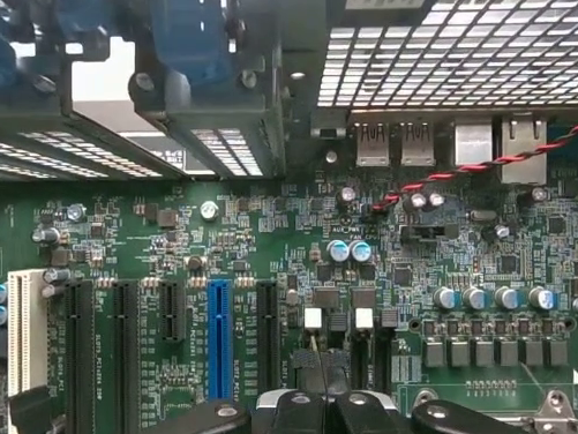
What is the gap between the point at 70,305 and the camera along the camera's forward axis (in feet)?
0.614

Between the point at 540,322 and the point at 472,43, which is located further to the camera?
the point at 540,322

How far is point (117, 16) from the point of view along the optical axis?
3.29 inches

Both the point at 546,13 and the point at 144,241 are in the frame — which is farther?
the point at 144,241

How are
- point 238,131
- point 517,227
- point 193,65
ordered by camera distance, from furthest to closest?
point 517,227
point 238,131
point 193,65

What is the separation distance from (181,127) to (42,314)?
0.136 m

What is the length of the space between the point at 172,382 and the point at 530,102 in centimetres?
17.9

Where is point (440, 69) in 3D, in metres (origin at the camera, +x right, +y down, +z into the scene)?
(0.041, -0.040, 0.124)

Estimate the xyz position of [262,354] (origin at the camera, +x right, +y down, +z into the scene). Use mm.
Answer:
(-11, 57, 188)

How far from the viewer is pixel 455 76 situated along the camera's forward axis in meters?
0.130

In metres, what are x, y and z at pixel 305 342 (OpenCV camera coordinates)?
(0.007, 0.053, 0.192)

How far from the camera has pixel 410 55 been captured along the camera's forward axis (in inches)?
4.50

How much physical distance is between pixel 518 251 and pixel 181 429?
0.532ft

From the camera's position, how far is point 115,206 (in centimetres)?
19.8

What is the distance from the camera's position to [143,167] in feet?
0.544

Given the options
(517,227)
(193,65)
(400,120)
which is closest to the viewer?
(193,65)

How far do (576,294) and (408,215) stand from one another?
0.263 feet

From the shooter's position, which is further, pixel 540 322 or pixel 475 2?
pixel 540 322

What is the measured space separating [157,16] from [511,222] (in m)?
0.172

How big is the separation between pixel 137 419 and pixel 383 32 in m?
0.180

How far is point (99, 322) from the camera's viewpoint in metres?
0.196

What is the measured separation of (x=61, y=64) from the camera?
3.49 inches

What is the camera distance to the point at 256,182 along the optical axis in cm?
19.8
